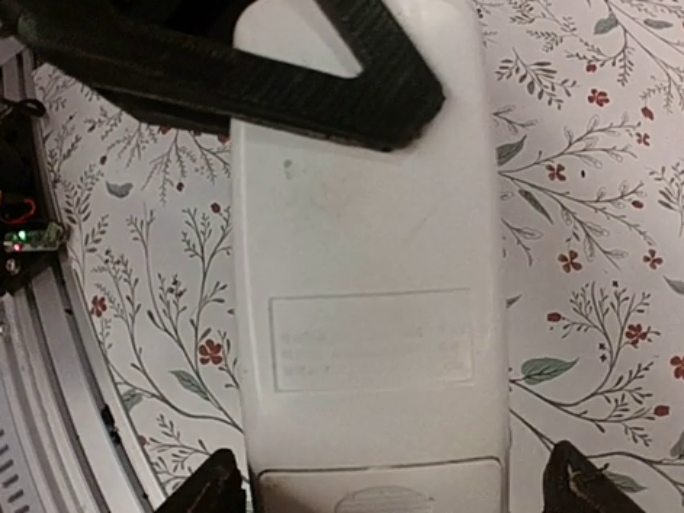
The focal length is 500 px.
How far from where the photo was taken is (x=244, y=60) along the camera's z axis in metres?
0.08

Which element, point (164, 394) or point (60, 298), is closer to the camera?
point (164, 394)

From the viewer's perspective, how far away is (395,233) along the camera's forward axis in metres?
0.09

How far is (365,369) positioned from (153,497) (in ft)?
0.75

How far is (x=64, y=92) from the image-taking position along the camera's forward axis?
41.0 centimetres

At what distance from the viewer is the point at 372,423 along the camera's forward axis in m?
0.09

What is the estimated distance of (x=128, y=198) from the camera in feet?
1.11

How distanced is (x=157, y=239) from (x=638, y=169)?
1.063 ft

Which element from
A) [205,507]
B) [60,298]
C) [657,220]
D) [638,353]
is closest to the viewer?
[205,507]

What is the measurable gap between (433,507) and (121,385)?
0.809 ft

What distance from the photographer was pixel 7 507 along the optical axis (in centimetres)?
25.3

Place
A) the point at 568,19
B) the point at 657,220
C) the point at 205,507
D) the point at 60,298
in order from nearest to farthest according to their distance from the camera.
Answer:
the point at 205,507
the point at 657,220
the point at 60,298
the point at 568,19

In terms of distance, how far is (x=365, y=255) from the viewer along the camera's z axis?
91 millimetres

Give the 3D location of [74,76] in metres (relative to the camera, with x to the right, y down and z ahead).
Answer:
(-0.052, -0.033, 0.082)

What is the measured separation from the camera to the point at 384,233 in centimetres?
9.1

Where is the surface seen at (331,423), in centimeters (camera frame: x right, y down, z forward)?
(-0.2, 3.1, 9.0)

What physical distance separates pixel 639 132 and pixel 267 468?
32.5 cm

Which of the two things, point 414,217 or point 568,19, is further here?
point 568,19

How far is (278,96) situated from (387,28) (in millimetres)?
24

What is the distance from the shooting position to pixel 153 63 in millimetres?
79

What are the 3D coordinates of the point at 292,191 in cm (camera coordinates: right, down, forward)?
(-0.9, -1.2, 9.2)

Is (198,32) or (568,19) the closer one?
(198,32)

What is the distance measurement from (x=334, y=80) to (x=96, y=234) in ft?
0.99
